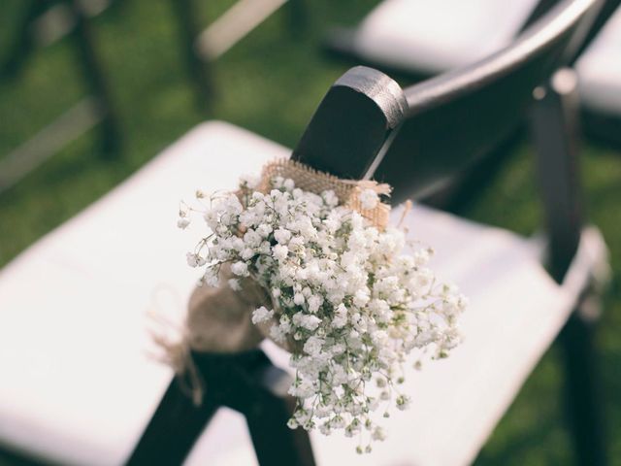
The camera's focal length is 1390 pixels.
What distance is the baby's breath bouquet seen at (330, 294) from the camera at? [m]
Around 0.84 m.
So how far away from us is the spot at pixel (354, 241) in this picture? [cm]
Looks like 84 cm.
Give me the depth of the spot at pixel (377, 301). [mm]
I'd say 854 mm.
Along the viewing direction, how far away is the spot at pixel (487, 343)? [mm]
I'd say 1229 mm.
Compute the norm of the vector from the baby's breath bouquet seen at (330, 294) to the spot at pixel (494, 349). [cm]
About 42 cm, straight-line.
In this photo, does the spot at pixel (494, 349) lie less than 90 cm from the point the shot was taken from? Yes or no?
No
